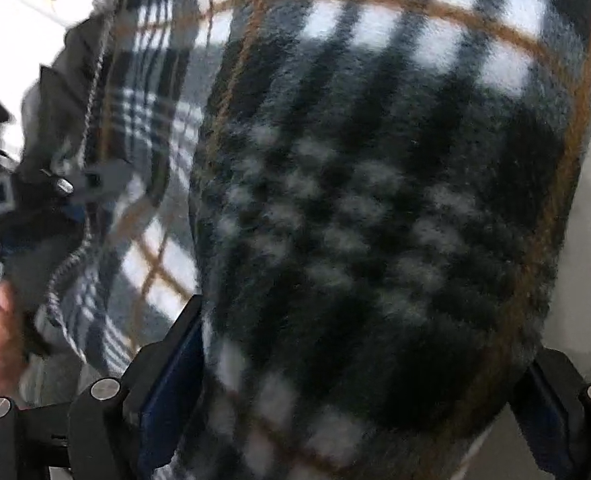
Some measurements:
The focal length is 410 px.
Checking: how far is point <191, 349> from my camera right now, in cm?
9.6 centimetres
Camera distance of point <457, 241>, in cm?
6.4 centimetres
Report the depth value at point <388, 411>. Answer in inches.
2.6 inches
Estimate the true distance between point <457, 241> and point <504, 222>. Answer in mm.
9 millimetres
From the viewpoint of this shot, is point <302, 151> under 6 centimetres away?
nope
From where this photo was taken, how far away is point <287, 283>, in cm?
7.3 centimetres
